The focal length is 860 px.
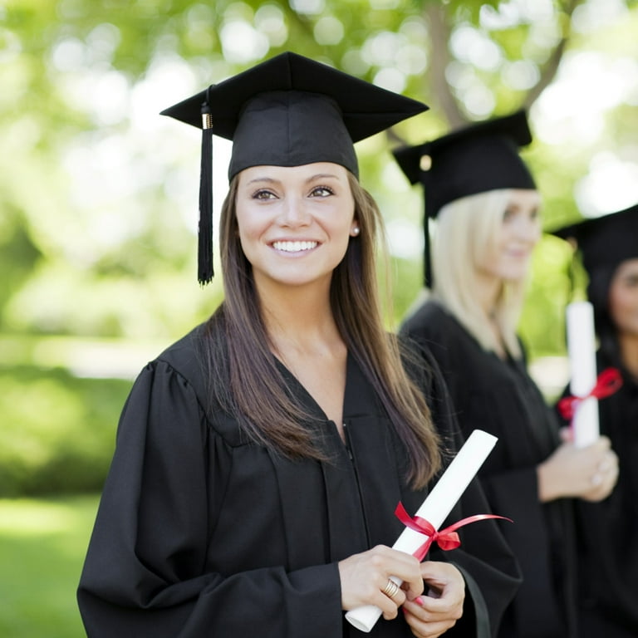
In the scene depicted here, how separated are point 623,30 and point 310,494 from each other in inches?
205

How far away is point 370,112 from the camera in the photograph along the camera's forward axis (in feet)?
8.20

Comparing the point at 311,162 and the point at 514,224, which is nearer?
the point at 311,162

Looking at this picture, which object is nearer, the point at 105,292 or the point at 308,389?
the point at 308,389

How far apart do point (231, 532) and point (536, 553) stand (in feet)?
5.00

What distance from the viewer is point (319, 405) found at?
7.40 feet

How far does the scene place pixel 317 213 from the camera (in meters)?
2.21

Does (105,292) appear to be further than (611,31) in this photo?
Yes

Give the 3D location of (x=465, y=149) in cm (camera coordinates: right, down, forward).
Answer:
(60, -70, 355)

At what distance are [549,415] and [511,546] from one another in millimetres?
624

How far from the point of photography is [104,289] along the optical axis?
95.0ft

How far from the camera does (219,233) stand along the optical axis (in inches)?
93.1

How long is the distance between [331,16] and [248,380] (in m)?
3.07

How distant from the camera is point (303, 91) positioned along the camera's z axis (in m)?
2.37

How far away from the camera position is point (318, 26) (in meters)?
4.66

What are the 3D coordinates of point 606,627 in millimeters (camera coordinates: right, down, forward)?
(1187, 1273, 3559)

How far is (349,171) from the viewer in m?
2.36

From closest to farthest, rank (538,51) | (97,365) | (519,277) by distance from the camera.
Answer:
(519,277) < (538,51) < (97,365)

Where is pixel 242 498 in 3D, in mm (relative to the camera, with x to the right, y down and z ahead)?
(-183, 432, 2080)

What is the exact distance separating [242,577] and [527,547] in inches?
59.6

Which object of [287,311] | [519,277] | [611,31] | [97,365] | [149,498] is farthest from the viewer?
[97,365]

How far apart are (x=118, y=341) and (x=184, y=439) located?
28.4 m

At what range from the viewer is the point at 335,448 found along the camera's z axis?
2170 mm
